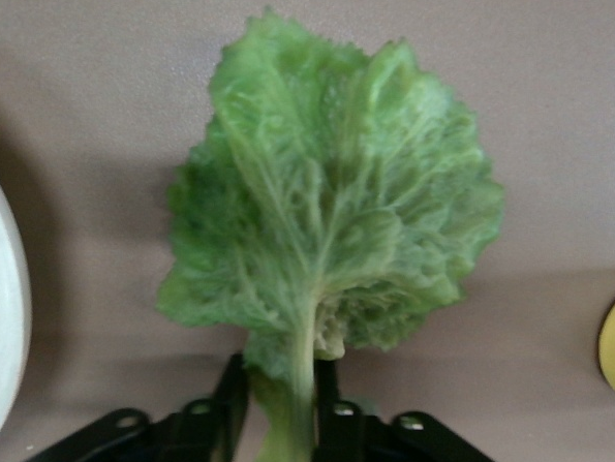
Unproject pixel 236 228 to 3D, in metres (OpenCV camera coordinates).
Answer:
(-0.021, -0.001, 0.119)

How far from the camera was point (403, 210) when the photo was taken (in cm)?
12.9

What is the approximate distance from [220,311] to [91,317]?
63 millimetres

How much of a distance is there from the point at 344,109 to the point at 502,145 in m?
0.06

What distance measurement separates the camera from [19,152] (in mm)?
138

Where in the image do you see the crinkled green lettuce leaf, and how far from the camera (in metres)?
[330,245], 0.118 metres

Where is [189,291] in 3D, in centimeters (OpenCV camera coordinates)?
(-3.6, 1.9, 12.4)

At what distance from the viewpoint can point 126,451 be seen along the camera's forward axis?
10.4cm

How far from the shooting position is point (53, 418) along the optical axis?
15.8 cm

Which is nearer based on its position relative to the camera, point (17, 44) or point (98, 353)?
point (17, 44)

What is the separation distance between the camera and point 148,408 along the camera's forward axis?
159mm

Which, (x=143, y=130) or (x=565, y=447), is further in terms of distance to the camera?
(x=565, y=447)

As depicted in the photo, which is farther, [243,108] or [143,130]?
[143,130]

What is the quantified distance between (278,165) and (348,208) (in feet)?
0.08

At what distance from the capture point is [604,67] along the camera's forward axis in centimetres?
14.1

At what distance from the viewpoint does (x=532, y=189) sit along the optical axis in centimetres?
14.9

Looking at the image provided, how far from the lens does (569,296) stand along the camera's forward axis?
0.16 meters

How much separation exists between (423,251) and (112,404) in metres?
0.13
